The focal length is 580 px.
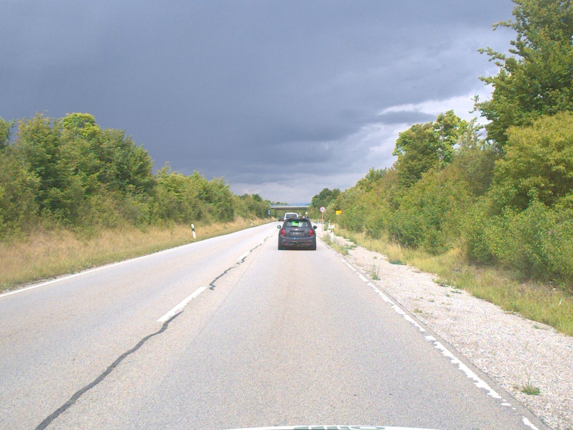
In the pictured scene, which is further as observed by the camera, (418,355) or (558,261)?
(558,261)

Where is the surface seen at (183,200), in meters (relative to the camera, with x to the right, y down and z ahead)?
(-9.49, -1.25, 54.01)

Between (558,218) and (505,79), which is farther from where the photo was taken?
(505,79)

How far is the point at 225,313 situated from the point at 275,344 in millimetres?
2398

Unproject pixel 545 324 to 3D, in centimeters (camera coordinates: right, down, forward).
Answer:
(434, 175, 952)

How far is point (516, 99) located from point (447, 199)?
19.8 ft

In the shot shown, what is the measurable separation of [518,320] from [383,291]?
121 inches

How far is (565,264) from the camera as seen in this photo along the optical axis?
11549 millimetres

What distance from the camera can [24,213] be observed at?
22967 mm

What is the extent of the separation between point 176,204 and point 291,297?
4096 centimetres

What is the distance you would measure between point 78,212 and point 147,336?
22.3 meters

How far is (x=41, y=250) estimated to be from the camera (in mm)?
22181

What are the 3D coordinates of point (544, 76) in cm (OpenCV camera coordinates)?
(986, -503, 2170)

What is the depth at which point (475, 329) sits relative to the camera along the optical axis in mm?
8206

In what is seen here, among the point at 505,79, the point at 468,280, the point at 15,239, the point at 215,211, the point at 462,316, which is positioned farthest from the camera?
the point at 215,211

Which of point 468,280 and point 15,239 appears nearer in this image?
point 468,280

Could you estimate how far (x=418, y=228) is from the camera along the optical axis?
25.7 metres

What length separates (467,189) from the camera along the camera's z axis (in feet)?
91.2

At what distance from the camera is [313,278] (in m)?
14.6

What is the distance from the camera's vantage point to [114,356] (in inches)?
255

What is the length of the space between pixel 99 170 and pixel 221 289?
2611 cm

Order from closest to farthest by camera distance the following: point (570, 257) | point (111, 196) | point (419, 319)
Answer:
point (419, 319) → point (570, 257) → point (111, 196)

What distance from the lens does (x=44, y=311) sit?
935 centimetres
